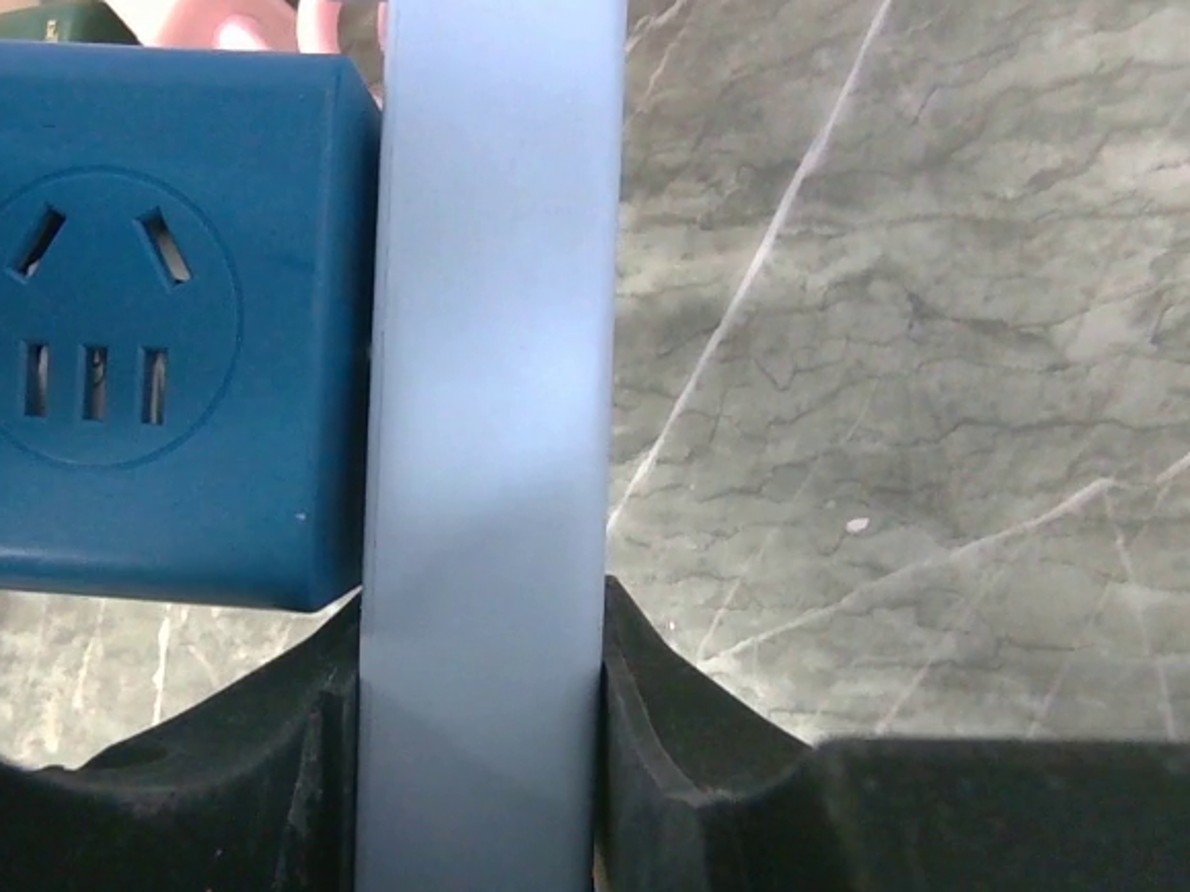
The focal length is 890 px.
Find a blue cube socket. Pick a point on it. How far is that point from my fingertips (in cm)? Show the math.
Where the fingertips would meet: pixel (497, 591), depth ≈ 14.9 cm
Blue cube socket: pixel (89, 206), depth ≈ 9.3 cm
Forward = object depth - fingertip depth = 9.3 - 14.9 = -5.6 cm
Right of the fingertips ≈ -4.1 cm
Down from the fingertips ≈ -4.7 cm
Distance = sqrt(forward^2 + right^2 + down^2) = sqrt((-5.6)^2 + (-4.1)^2 + (-4.7)^2) = 8.4 cm
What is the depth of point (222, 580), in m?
0.093
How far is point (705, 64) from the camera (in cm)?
21.3
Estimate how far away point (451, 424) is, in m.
0.098
